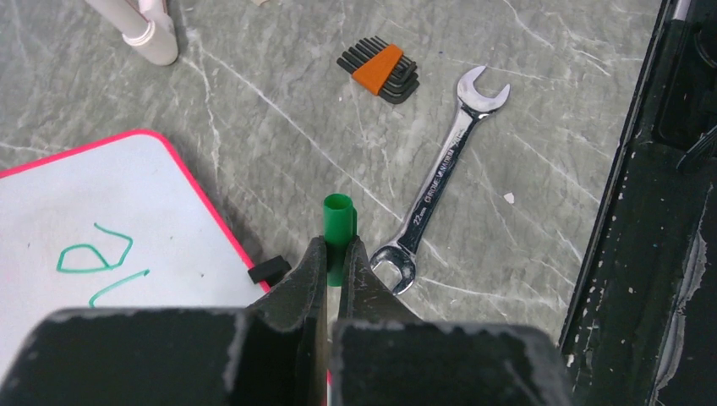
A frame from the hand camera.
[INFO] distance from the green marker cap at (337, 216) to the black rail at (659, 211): 0.310 m
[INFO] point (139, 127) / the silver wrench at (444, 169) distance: 0.310 m
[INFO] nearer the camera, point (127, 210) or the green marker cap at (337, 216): The green marker cap at (337, 216)
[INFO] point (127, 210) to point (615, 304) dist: 0.405 m
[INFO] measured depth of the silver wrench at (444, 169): 0.324 m
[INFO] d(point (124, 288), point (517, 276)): 0.310 m
